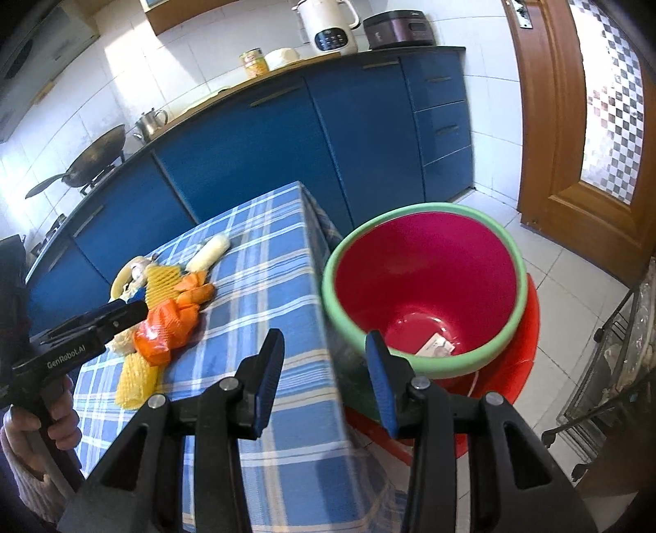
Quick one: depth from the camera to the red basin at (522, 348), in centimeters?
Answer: 20.3
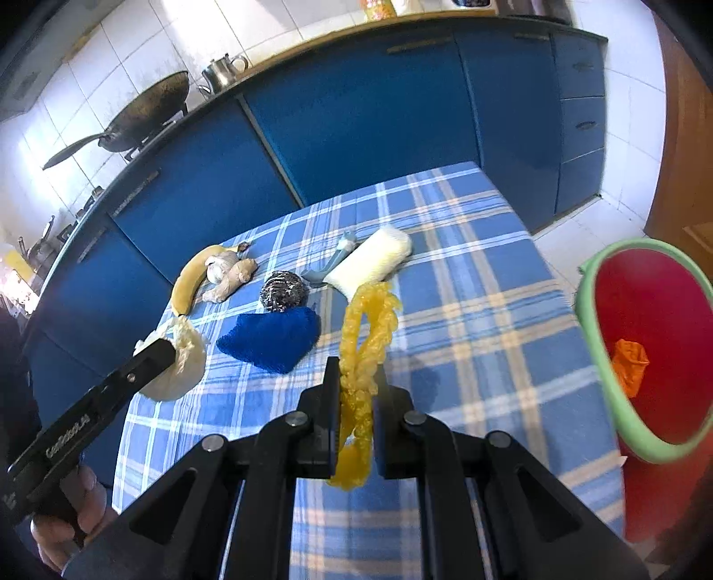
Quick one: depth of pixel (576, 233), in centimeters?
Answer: 79.9
